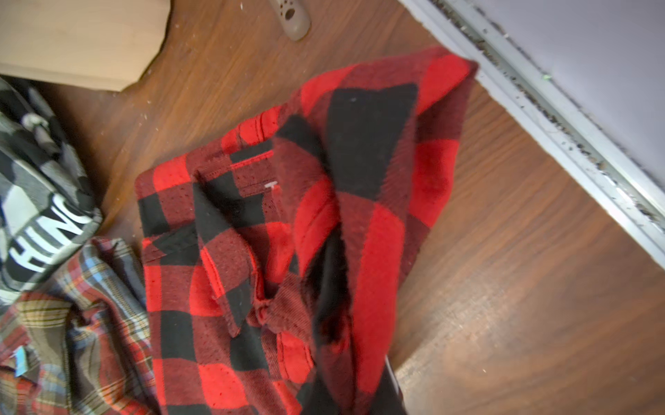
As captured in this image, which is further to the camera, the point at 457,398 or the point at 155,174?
the point at 155,174

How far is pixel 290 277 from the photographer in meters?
0.158

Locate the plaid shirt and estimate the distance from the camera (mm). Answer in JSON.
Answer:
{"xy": [71, 342], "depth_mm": 226}

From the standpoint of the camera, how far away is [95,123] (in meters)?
0.255

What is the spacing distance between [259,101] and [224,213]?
0.096 m

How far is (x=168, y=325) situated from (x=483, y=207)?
10.85 inches

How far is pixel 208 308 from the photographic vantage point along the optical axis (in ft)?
0.648

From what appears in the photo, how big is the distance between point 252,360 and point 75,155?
273mm

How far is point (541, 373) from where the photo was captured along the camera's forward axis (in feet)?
0.492

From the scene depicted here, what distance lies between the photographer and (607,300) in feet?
0.481

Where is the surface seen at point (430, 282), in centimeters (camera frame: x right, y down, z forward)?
(6.9, 5.1, 16.8)

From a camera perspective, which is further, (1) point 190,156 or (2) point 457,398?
(1) point 190,156

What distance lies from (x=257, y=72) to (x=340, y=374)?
218 mm

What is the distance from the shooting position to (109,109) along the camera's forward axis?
0.816 feet

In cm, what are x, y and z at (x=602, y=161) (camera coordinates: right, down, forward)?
(17.8, -2.8, 15.4)

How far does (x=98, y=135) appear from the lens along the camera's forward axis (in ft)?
0.833

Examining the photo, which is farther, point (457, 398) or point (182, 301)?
point (182, 301)

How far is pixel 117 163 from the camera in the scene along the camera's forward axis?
247mm
